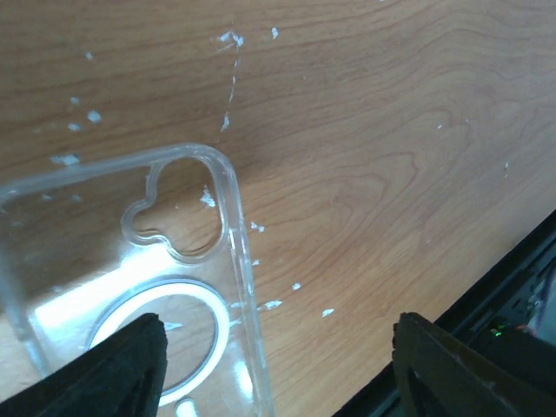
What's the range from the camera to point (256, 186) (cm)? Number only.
14.3
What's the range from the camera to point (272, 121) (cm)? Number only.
14.0
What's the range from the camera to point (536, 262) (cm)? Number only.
35.8
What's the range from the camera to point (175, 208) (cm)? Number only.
12.5
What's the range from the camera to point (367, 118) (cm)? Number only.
17.1
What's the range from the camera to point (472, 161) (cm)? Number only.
24.1
